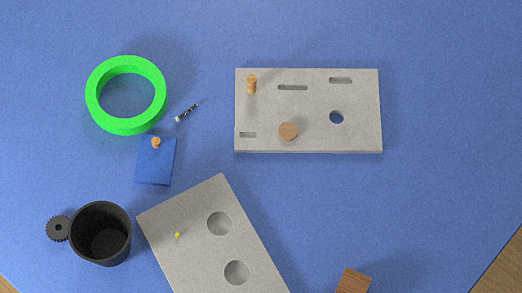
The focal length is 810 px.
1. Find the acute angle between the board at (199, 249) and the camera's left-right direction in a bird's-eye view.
about 61 deg
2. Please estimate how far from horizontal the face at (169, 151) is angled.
about 1 deg
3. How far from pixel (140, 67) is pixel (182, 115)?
about 8.3 centimetres
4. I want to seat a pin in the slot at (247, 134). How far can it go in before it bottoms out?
about 0.4 centimetres
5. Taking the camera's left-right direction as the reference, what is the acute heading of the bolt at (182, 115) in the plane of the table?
about 40 deg
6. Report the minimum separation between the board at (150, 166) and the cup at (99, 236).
about 5.9 centimetres
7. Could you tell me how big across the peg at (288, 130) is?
about 2.5 centimetres
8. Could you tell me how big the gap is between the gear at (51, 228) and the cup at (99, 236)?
about 2.2 centimetres
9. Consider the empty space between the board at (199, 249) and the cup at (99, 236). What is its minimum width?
about 1.6 centimetres
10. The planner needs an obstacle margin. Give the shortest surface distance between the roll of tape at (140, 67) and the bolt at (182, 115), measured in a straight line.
about 1.6 centimetres
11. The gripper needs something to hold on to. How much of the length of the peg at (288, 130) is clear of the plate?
about 0.6 centimetres
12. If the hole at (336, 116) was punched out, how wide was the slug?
about 2.0 centimetres
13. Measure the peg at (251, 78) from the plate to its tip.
about 3.5 centimetres
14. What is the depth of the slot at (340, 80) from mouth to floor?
about 0.5 centimetres
